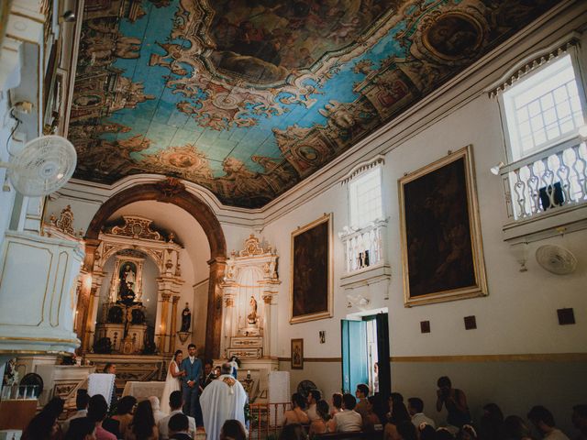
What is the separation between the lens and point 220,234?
1764cm

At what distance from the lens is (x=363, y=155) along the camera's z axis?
41.7 ft

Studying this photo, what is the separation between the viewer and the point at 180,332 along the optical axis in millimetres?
19172

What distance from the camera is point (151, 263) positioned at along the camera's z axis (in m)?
20.6

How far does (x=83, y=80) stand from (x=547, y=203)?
10.3 meters

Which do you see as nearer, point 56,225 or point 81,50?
point 81,50

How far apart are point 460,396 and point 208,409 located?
4617 mm

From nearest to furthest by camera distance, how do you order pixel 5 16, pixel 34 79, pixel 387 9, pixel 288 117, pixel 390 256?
pixel 5 16
pixel 34 79
pixel 387 9
pixel 390 256
pixel 288 117

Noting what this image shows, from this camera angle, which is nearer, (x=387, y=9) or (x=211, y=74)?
(x=387, y=9)

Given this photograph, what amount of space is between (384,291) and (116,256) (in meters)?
13.0

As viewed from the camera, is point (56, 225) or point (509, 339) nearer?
point (509, 339)

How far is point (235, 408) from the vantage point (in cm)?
890

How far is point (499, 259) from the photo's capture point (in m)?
8.16

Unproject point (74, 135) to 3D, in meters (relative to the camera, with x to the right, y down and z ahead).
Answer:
(-6.48, -2.51, 13.68)

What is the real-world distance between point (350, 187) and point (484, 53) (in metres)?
5.05

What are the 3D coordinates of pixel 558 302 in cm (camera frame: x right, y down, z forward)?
(405, 126, 707)

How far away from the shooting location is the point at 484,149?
8914 mm

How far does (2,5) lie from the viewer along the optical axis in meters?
3.39

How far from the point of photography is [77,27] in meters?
7.99

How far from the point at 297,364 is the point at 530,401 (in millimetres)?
7913

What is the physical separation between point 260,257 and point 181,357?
16.7 feet

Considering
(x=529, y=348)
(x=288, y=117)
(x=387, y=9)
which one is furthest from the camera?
(x=288, y=117)

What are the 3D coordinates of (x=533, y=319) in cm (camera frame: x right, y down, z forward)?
(385, 160, 742)
